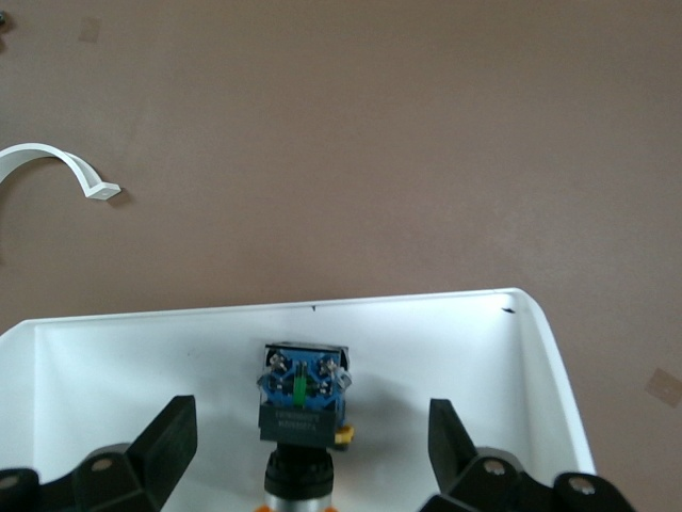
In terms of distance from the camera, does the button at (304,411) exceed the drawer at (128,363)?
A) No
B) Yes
A) No
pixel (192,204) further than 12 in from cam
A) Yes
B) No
A) Yes
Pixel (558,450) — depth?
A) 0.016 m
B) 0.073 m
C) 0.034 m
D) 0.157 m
D) 0.157 m
